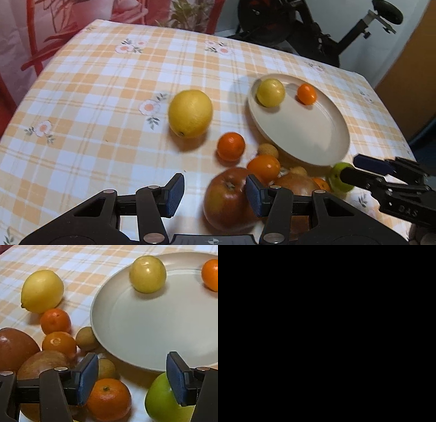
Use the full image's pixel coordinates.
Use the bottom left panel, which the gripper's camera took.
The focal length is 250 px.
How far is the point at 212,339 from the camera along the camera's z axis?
9.34 inches

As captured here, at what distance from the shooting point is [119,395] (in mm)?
195

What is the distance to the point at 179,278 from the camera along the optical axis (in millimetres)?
316

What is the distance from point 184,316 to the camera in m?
0.27

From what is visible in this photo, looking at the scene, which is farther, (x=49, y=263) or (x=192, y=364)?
(x=49, y=263)

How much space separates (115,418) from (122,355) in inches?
2.54

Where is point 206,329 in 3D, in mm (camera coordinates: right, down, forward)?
(102, -3, 248)

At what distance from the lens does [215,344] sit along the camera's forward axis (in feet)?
0.76

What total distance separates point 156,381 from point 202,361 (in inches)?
2.49

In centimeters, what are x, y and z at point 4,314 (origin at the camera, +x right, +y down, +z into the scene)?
(-16.6, -2.5, 36.9)

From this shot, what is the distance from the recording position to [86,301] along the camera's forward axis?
34.0cm

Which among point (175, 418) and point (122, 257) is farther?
point (122, 257)

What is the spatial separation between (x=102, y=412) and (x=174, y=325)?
0.13 metres

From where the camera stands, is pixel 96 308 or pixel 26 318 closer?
pixel 96 308

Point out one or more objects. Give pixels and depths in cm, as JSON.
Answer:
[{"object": "yellow fruit", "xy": [147, 274], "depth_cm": 28.9}, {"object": "green apple", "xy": [164, 403], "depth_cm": 17.0}, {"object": "plate", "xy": [177, 320], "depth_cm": 26.9}]

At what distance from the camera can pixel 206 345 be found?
0.770ft

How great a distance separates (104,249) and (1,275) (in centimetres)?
22.0

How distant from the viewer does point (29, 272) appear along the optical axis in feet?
1.46
